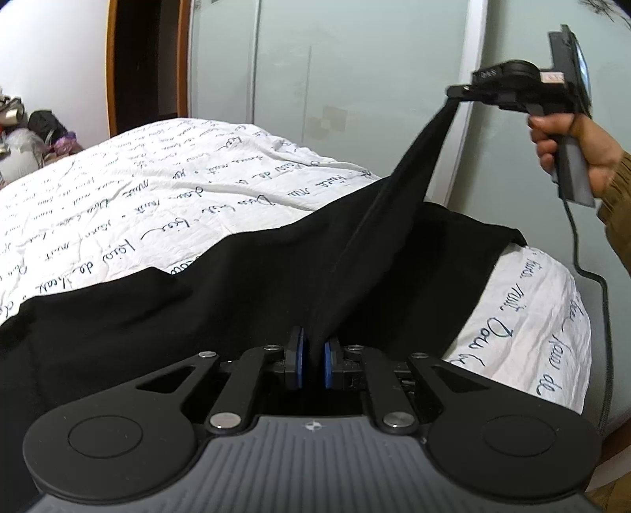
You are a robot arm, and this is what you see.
Q: For this image, determine the depth of the spot at pixel [508, 210].
a: 878 mm
b: 503 mm
A: b
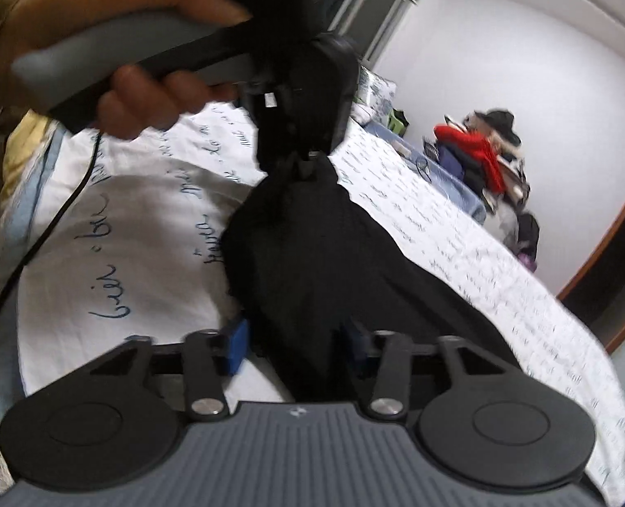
Q: For this image, determine the depth of the spot at pixel [534, 96].
a: 3354 mm
b: 764 mm
c: 2048 mm
d: 1250 mm
A: c
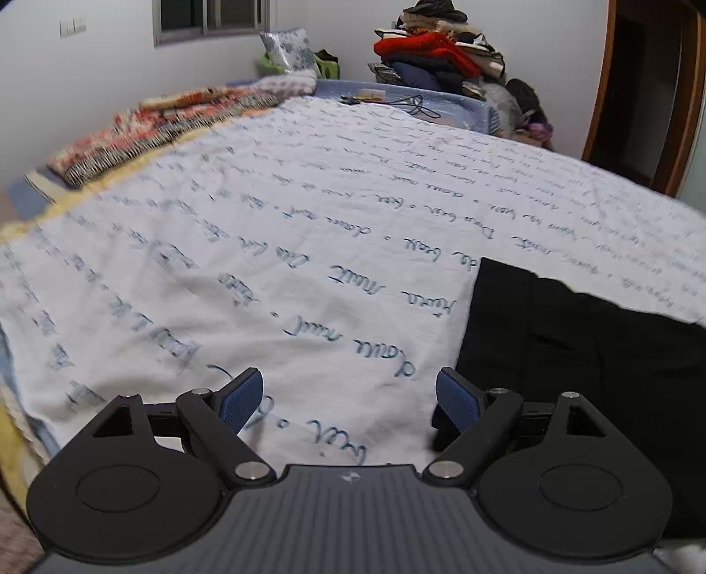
Q: For this image, determine the depth of the spot at pixel [617, 142].
a: 2017 mm
b: 4423 mm
A: a
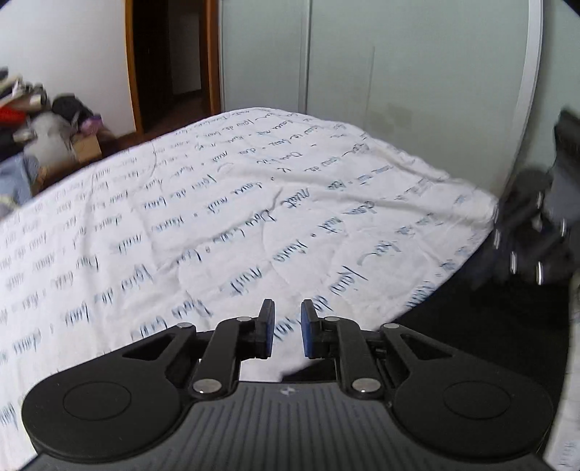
Q: For this image, determine the depth of the spot at pixel [185, 192].
a: 373 mm
b: 719 mm
A: a
